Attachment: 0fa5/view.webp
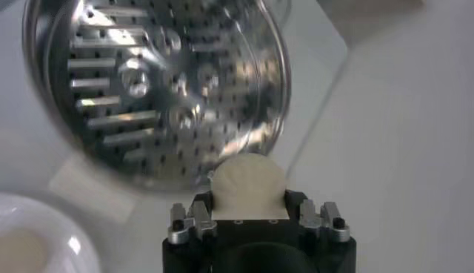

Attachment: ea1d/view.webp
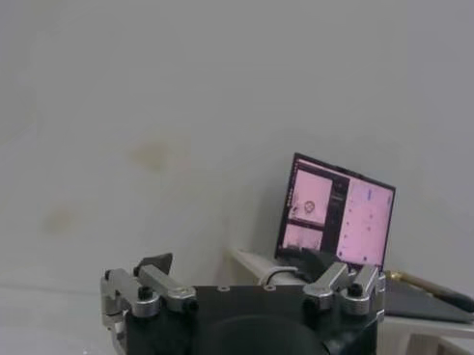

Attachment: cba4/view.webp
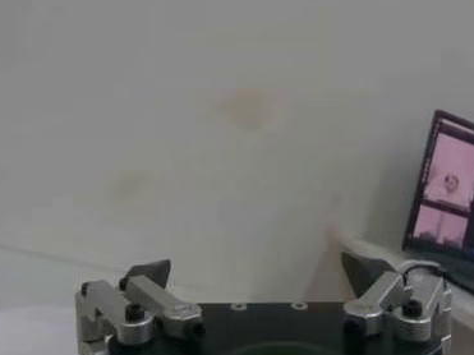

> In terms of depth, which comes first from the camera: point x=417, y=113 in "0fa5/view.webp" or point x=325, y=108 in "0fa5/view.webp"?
point x=417, y=113 in "0fa5/view.webp"
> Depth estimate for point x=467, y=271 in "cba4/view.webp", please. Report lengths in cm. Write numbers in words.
sixty-five centimetres
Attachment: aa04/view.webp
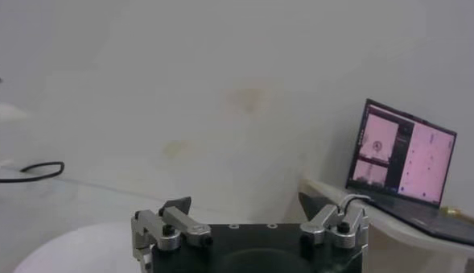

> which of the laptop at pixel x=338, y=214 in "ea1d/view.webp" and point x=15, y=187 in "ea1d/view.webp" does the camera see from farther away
the laptop at pixel x=338, y=214 in "ea1d/view.webp"
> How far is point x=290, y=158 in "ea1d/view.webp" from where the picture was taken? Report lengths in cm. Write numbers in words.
eighty-two centimetres
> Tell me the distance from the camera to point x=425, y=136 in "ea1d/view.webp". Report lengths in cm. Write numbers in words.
ninety-nine centimetres
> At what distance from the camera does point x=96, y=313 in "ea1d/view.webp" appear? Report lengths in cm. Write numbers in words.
fifty-six centimetres
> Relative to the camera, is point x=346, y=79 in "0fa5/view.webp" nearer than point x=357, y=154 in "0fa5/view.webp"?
no
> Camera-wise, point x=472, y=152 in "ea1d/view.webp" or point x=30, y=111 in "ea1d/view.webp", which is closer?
point x=30, y=111 in "ea1d/view.webp"
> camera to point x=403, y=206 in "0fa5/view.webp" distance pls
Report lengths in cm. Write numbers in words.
forty-one centimetres
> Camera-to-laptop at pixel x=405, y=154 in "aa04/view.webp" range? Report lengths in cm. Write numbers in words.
seventy-five centimetres
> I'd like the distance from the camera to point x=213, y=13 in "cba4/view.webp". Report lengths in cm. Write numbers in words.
sixty-seven centimetres
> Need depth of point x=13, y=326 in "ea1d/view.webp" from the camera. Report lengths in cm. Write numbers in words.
forty-six centimetres
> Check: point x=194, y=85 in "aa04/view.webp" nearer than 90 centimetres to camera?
yes
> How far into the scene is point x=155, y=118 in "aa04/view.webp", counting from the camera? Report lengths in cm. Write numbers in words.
sixty-six centimetres
